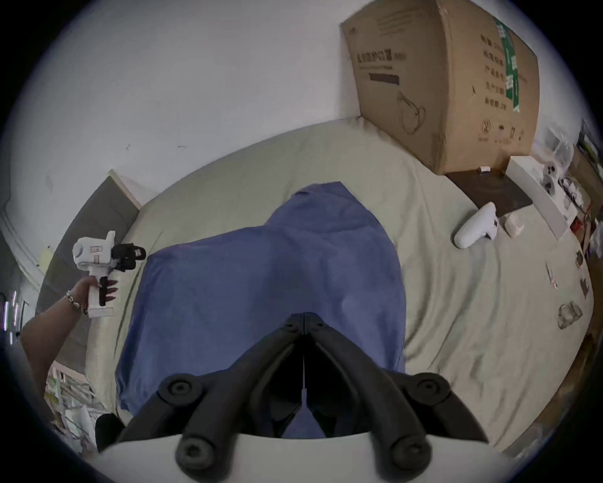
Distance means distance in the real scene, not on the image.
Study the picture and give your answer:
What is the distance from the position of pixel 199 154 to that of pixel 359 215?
39.92 inches

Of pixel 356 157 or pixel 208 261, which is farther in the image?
pixel 356 157

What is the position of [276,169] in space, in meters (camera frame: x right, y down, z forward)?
(-0.076, -0.223, 0.523)

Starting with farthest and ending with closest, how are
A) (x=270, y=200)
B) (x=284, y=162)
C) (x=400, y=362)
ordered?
(x=284, y=162)
(x=270, y=200)
(x=400, y=362)

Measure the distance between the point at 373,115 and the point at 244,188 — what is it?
25.31 inches

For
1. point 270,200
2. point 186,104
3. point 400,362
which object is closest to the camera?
point 400,362

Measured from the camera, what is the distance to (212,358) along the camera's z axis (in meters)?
0.220

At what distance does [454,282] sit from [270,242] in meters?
0.323

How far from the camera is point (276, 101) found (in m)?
0.666

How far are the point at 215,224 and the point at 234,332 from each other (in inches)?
11.35

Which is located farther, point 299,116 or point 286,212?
point 299,116

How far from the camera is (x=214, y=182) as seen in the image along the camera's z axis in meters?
0.615

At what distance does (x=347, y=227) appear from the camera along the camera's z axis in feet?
1.011

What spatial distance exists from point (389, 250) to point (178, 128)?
115.7 centimetres

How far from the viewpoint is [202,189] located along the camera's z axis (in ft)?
2.017

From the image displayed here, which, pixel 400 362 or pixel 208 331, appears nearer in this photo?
pixel 400 362

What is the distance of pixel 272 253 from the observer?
316 mm

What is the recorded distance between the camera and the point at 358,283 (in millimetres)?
244

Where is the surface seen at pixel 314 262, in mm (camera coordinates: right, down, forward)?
(21, 33, 281)

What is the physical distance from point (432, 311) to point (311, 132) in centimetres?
76.9

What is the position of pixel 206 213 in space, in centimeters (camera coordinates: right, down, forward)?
(-28.3, -8.4, 48.1)

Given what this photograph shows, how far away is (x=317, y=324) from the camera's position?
92 mm

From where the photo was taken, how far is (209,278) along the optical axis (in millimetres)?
320
